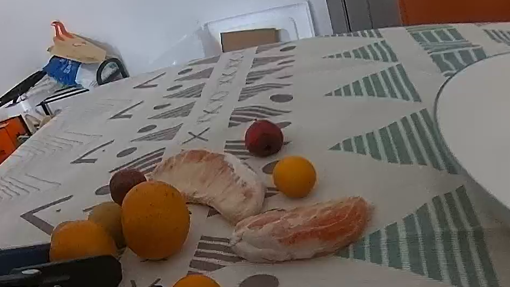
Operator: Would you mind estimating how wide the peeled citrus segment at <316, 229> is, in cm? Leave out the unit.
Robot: 2.3
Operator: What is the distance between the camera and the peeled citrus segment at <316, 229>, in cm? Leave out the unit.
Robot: 17.4
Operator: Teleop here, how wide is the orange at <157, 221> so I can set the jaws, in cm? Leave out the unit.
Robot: 3.6
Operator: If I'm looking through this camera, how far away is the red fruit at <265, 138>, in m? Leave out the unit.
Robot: 0.255
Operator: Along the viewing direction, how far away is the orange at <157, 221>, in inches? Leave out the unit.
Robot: 8.0
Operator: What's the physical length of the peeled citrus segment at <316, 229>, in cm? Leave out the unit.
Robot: 6.6
